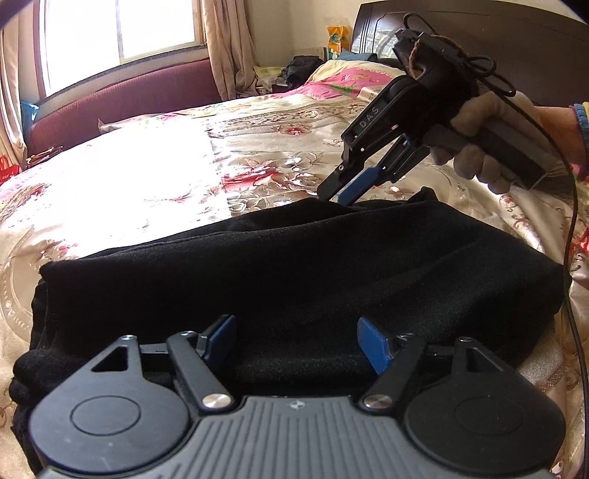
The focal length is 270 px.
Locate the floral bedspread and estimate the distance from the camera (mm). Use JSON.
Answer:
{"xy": [154, 177], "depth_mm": 423}

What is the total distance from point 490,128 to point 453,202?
0.171 meters

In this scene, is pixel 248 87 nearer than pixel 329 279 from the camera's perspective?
No

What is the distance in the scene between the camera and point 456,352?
78mm

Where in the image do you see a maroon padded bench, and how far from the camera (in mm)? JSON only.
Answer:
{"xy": [122, 99], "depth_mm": 1461}

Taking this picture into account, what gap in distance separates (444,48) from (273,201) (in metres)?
0.252

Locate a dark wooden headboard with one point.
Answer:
(478,33)

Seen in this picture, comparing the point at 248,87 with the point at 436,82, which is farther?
the point at 248,87

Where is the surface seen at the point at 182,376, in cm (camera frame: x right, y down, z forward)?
(-3.4, 3.5, 7.0)

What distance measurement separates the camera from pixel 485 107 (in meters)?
0.155

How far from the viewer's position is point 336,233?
0.178 m

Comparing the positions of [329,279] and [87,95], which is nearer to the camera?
[329,279]

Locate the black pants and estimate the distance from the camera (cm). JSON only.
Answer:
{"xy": [294, 272], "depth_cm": 16.6}

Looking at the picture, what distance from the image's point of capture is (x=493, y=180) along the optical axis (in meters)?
0.185

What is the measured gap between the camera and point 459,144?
0.191m

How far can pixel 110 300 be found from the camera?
13.8cm

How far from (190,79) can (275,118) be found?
153.3 cm

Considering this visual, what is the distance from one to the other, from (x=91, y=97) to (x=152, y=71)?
0.517 m

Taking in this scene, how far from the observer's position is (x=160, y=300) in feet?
0.481

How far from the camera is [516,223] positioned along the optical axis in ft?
0.920

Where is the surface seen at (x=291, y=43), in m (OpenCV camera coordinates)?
(-0.058, -1.810, 1.833)
